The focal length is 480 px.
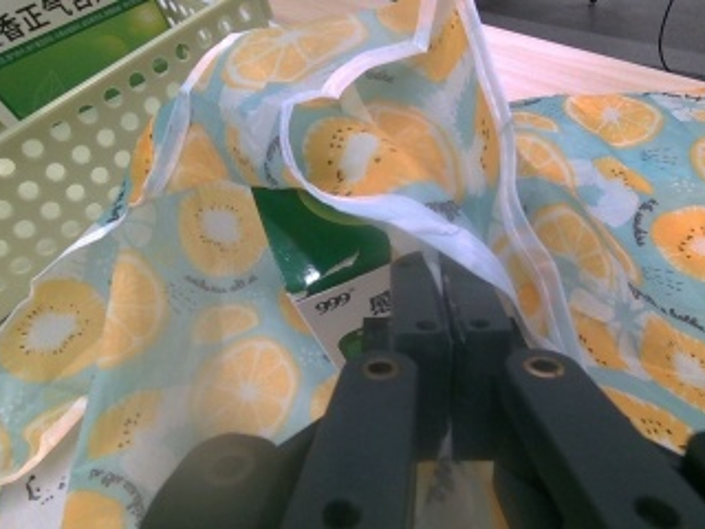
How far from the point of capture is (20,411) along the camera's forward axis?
221mm

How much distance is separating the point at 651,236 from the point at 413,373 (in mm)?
187

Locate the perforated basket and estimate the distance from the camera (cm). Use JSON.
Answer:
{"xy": [23, 188], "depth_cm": 24.1}

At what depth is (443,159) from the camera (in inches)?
5.81

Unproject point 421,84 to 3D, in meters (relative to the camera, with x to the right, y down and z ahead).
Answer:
(0.022, -0.056, 0.147)

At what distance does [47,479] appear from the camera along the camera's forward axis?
203 millimetres

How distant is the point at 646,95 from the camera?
0.862ft

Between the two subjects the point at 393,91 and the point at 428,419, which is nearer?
the point at 428,419

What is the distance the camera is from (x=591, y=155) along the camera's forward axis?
237 mm

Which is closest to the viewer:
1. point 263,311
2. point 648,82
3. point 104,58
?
point 263,311

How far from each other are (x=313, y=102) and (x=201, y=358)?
4.91 inches

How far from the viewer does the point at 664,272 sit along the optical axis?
195 mm

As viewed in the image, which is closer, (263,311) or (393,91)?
(393,91)

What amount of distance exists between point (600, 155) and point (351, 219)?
0.17 m

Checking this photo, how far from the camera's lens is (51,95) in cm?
36.1

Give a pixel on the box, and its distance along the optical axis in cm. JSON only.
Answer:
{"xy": [324, 258], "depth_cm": 13.2}

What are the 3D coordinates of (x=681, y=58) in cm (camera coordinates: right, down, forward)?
(85.6, -53.6, 117.2)

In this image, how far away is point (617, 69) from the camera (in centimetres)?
31.3

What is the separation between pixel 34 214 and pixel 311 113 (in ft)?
0.61
